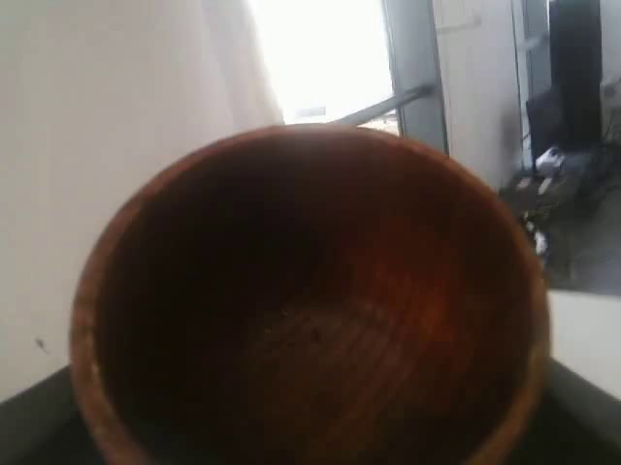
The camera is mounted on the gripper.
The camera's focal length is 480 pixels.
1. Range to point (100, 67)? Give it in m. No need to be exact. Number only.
0.47
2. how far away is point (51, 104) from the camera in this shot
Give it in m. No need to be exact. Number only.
0.44
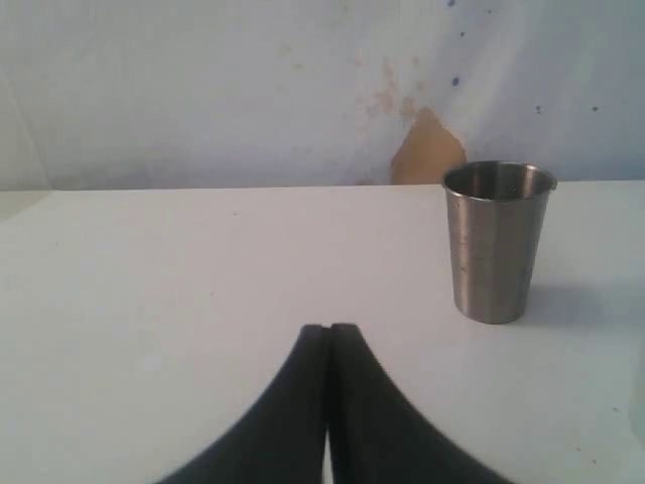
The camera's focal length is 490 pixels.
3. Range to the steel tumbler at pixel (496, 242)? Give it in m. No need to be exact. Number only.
0.39
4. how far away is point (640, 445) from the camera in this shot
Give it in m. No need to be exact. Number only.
0.31
